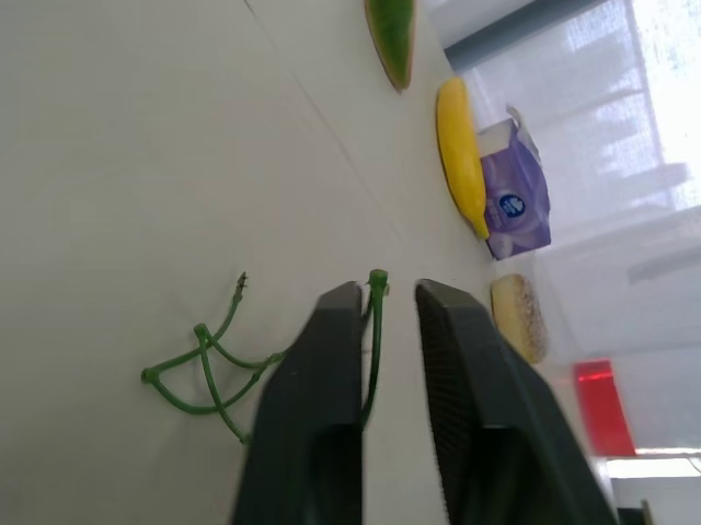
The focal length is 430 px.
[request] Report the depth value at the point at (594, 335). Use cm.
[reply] Depth: 86.3 centimetres.
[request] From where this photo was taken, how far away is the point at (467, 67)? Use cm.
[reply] Roughly 72.5 centimetres from the viewpoint.
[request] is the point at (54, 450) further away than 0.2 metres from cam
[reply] no
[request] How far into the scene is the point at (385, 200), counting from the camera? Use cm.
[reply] The point at (385, 200) sits about 27.0 centimetres away.
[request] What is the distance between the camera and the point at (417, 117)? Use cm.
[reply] About 37.6 centimetres from the camera.
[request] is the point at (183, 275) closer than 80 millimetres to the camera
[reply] no
